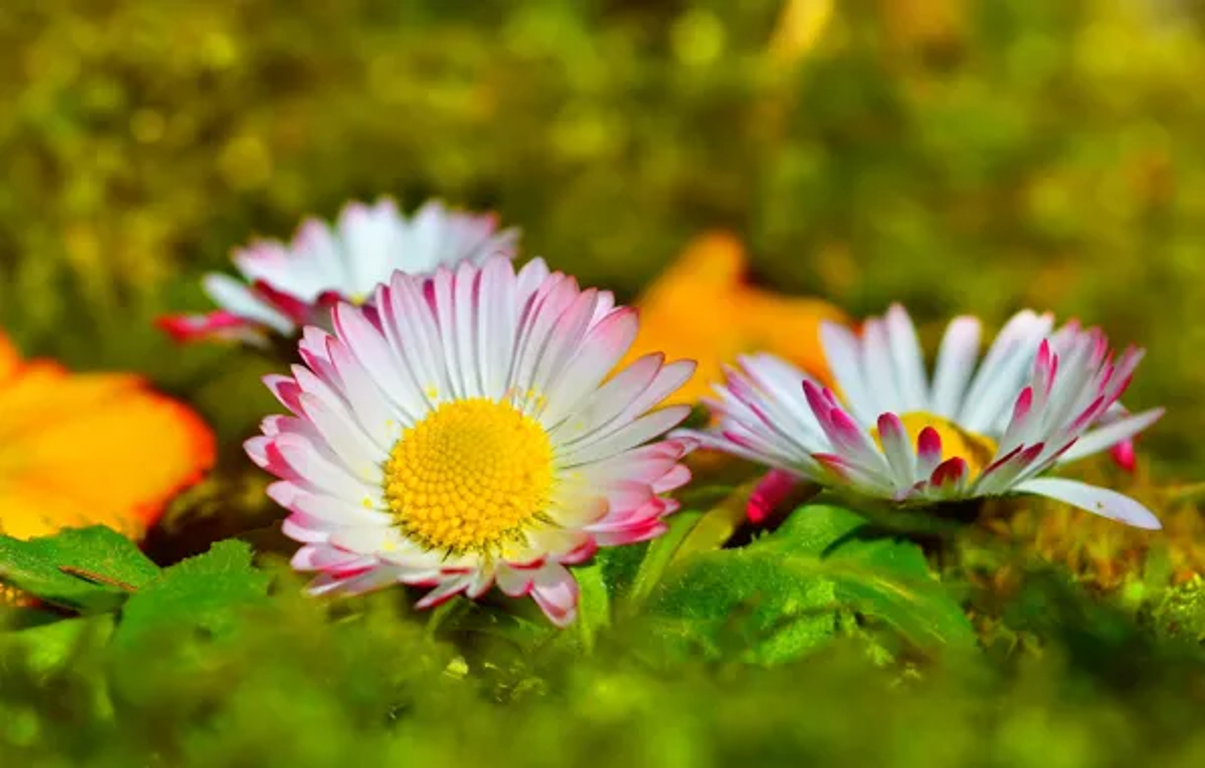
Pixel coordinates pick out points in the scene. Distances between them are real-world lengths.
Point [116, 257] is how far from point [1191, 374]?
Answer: I get 0.086 m.
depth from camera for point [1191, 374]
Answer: 0.170 m, roughly.
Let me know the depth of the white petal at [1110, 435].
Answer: It's roughly 0.115 m from the lens.
